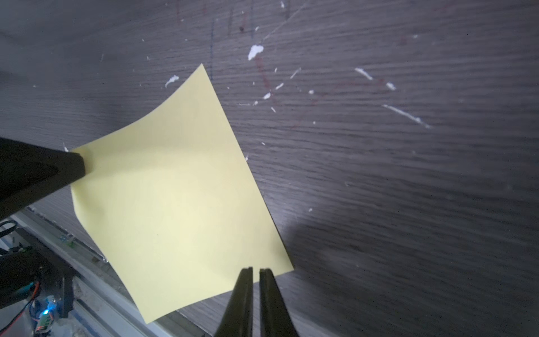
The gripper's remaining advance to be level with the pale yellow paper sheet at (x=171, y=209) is 5 cm.
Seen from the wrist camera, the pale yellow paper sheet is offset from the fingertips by 7 cm left.
